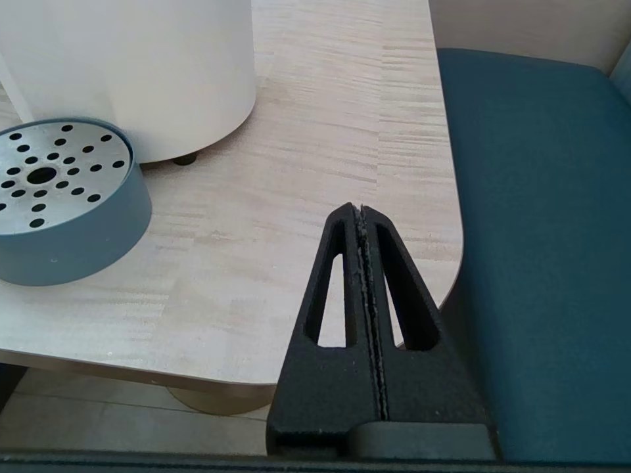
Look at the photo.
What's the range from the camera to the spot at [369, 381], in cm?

~7.4 cm

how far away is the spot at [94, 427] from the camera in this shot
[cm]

~96.2 cm

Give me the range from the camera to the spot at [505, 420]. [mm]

~494 mm

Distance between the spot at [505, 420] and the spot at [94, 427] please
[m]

~0.899 m

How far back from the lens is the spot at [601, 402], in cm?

~51.1 cm

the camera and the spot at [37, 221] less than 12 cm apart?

No

